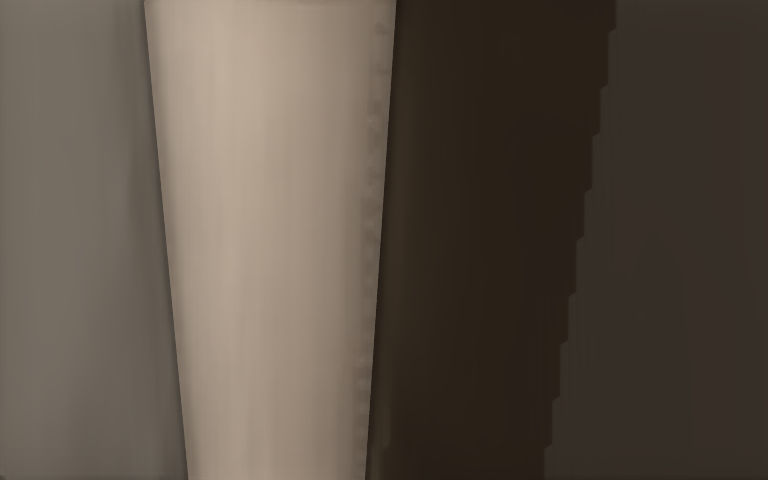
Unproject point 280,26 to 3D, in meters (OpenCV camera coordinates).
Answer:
(-0.042, -0.087, 0.298)

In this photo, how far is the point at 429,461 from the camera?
0.276 metres

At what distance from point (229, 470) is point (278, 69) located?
229mm

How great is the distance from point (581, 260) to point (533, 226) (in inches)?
0.98

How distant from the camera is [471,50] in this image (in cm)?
20.9

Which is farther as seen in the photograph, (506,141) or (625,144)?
(506,141)

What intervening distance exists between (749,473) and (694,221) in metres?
0.036

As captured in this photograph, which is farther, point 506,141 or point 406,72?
point 406,72

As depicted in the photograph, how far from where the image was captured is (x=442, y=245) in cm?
24.7

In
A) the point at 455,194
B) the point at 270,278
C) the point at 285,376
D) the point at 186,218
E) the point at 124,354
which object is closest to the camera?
the point at 124,354

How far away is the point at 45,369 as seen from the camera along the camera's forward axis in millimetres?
124

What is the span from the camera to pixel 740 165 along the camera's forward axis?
99 millimetres

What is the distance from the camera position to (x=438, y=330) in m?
0.256

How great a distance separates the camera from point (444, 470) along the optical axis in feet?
0.838

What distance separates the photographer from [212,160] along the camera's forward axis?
1.050 ft

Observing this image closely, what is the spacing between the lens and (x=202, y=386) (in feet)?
1.238

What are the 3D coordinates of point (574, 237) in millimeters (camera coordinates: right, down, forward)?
(39, -1, 149)

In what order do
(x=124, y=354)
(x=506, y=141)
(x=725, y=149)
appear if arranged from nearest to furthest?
(x=725, y=149)
(x=506, y=141)
(x=124, y=354)

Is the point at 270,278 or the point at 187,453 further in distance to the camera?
the point at 187,453

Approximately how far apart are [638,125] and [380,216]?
230 mm

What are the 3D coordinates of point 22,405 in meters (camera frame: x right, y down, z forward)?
(-0.054, 0.025, 0.110)

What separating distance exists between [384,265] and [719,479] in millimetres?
248

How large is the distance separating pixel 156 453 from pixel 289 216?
0.397 ft
